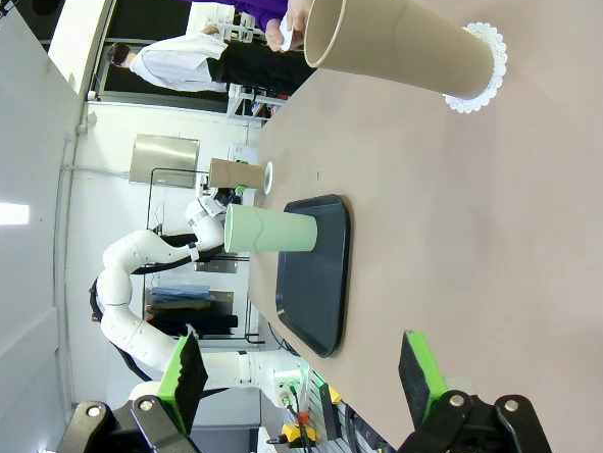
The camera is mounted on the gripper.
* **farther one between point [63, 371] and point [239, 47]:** Point [63, 371].
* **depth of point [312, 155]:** 726 mm.
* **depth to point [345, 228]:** 541 mm.
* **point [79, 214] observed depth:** 3782 mm.
